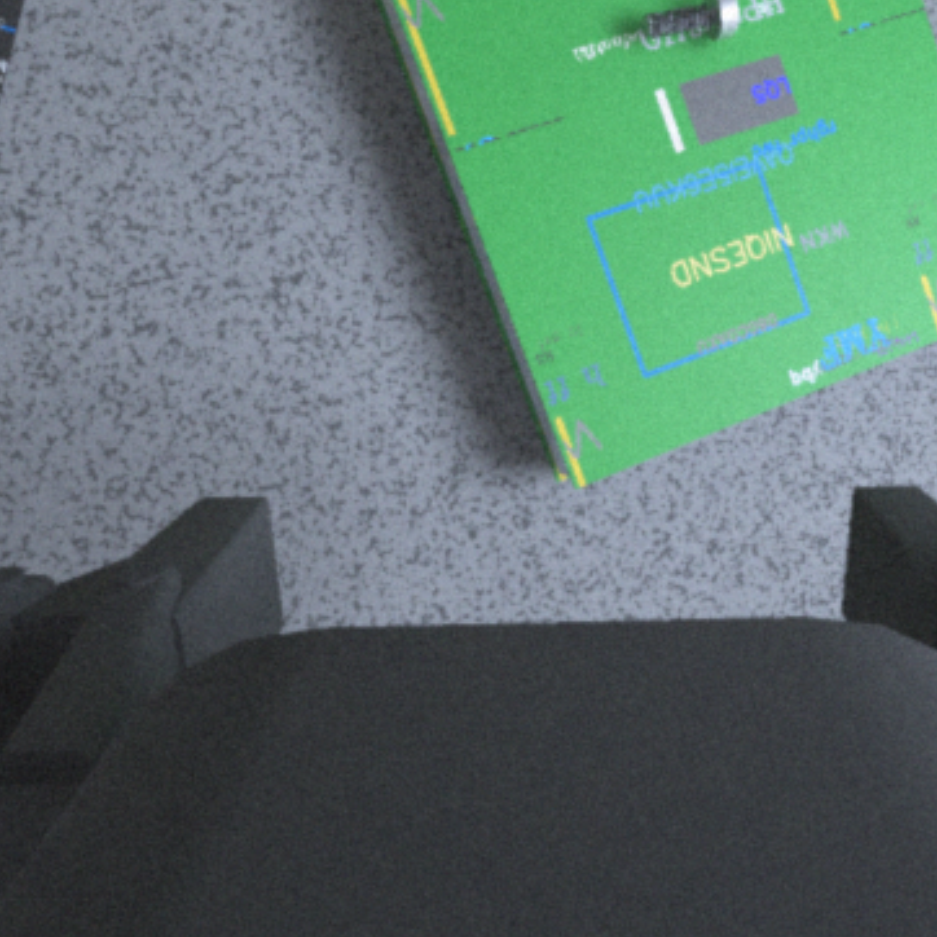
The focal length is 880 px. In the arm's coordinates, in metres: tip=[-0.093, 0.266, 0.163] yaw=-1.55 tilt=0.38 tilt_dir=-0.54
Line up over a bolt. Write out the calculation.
Bolt: pixel (697, 19)
Where the gripper would land: (482, 496)
Error right in the image ~ 0.049 m
Error up in the image ~ 0.115 m
Image right, in the arm's axes = (cos(yaw), sin(yaw)) = (cos(-1.55), sin(-1.55)) = (0.021, -1.000)
Image up, in the arm's axes = (-sin(yaw), cos(yaw)) = (1.000, 0.021)
Move = error right * image right + error up * image up = 0.049 * (0.021, -1.000) + 0.115 * (1.000, 0.021) = (0.116, -0.047) m
Goal = tip + move = (-0.093, 0.266) + (0.116, -0.047) = (0.023, 0.219) m
Distance to move = sqrt(0.116**2 + (-0.047)**2) = 0.125 m
Lined up before the move (within 0.02 m)? 0.125 >= 0.02, so no
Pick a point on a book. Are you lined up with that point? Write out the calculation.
Book: pixel (676, 156)
Where the gripper would land: (482, 496)
Error right in the image ~ 0.047 m
Error up in the image ~ 0.084 m
Image right, in the arm's axes = (cos(yaw), sin(yaw)) = (cos(-1.55), sin(-1.55)) = (0.021, -1.000)
Image up, in the arm's axes = (-sin(yaw), cos(yaw)) = (1.000, 0.021)
Move = error right * image right + error up * image up = 0.047 * (0.021, -1.000) + 0.084 * (1.000, 0.021) = (0.085, -0.045) m
Goal = tip + move = (-0.093, 0.266) + (0.085, -0.045) = (-0.008, 0.221) m
Distance to move = sqrt(0.085**2 + (-0.045)**2) = 0.096 m
Lined up (within 0.02 m)? 0.096 >= 0.02, so no
